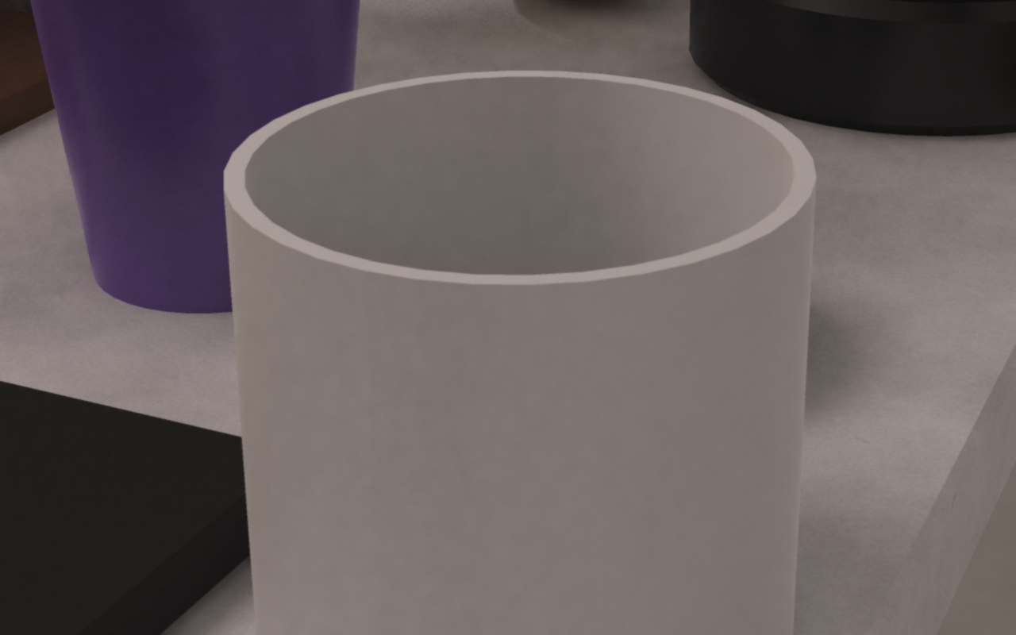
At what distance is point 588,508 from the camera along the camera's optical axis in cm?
28.8

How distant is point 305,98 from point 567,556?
17.8cm

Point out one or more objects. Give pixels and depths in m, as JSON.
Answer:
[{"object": "mug", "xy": [517, 385], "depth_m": 0.279}]

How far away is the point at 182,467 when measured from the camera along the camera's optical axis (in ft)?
1.221

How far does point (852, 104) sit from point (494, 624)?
0.285 m

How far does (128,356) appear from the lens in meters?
0.439

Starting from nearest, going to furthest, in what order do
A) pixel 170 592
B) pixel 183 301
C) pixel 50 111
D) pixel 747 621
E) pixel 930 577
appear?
1. pixel 747 621
2. pixel 170 592
3. pixel 930 577
4. pixel 183 301
5. pixel 50 111

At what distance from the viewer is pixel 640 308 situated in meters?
0.278

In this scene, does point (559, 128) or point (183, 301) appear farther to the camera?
point (183, 301)

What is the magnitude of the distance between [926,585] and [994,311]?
9.6 cm

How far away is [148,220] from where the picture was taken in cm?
44.8

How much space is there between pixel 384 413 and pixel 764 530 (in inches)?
2.39

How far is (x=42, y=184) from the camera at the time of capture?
0.527 m

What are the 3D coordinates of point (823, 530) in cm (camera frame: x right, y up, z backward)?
(5.5, -3.7, -37.3)

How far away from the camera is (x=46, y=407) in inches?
15.47

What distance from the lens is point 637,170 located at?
0.349 meters

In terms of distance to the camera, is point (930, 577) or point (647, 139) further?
point (930, 577)

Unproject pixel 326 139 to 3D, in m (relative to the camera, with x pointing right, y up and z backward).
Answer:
(-0.028, 0.028, -0.337)
